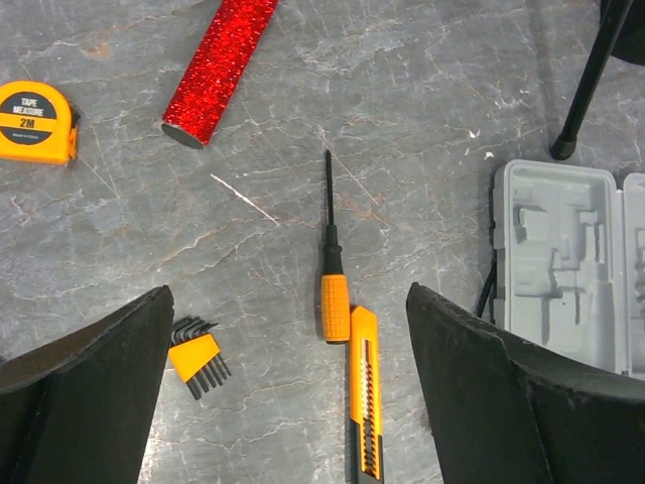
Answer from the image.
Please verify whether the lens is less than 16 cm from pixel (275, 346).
nope
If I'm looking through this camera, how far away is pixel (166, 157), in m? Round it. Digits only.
0.34
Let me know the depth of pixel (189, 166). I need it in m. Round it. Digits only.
0.35
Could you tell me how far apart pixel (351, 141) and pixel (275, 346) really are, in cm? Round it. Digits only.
19
